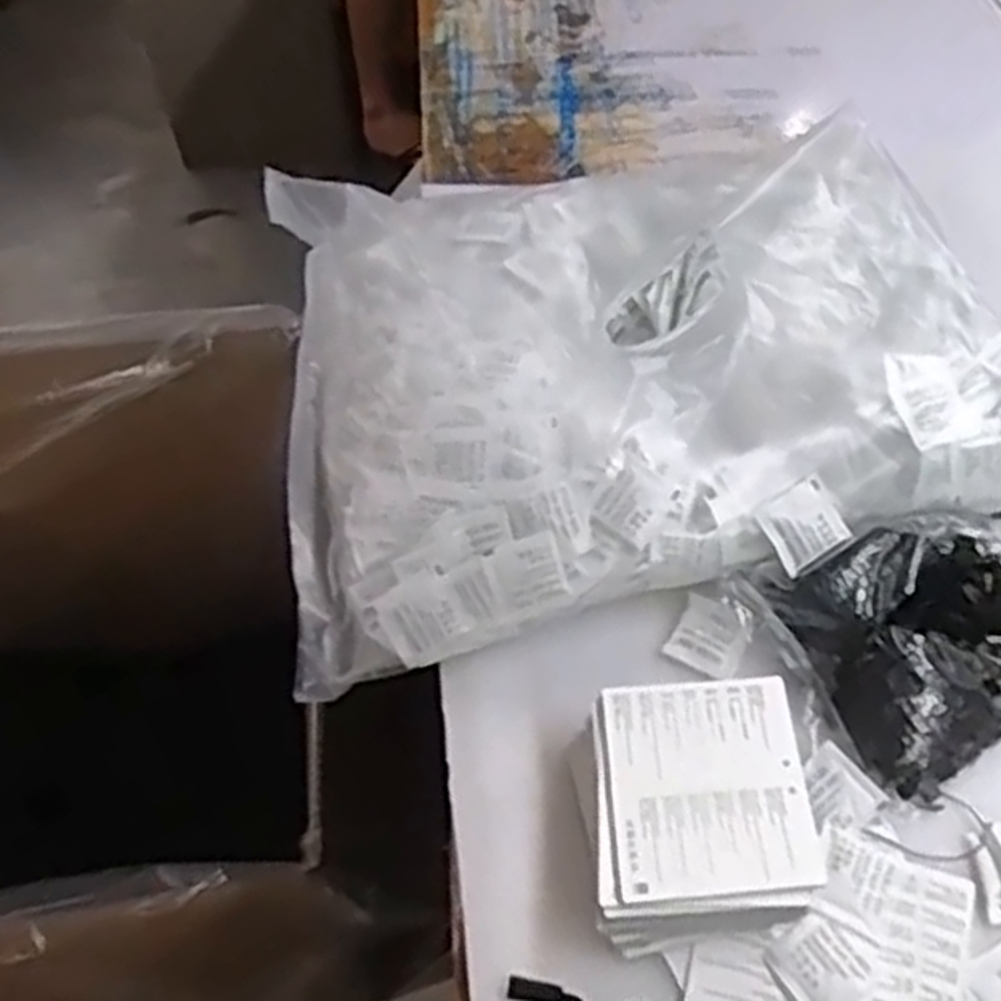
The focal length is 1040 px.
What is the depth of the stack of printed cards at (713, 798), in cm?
48.4
